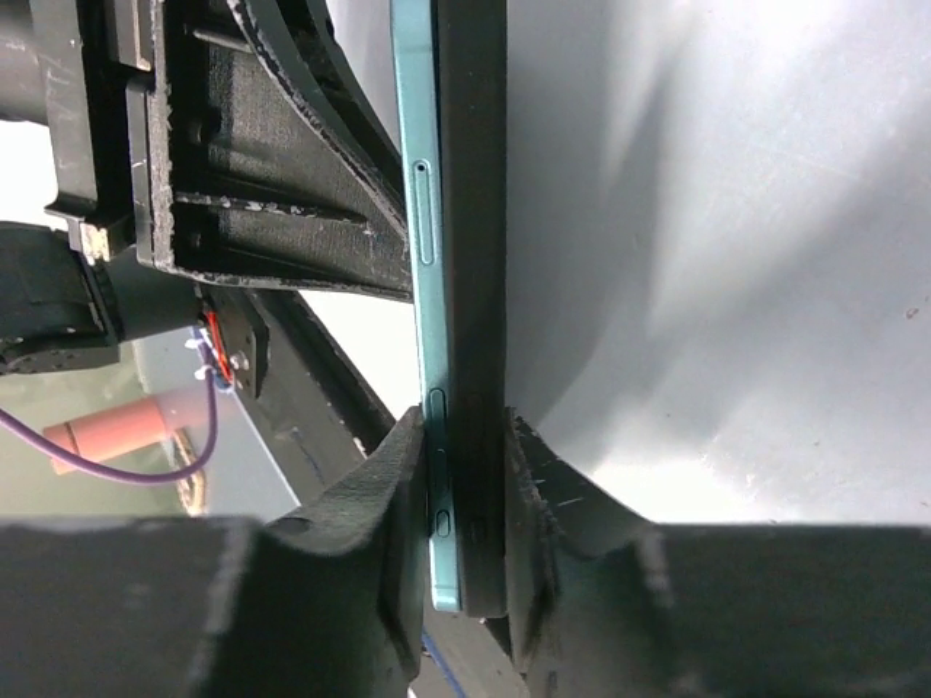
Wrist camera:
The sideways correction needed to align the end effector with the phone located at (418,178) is 0.4 inches to the left.
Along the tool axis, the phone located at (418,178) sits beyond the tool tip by 0.6 inches.
